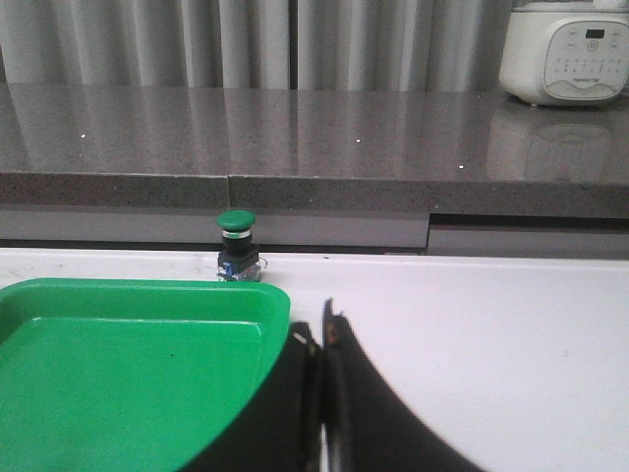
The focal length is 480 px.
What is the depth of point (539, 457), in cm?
30.8
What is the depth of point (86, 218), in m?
0.559
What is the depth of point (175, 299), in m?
0.431
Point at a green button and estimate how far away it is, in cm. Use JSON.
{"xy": [234, 220], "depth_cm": 46.0}
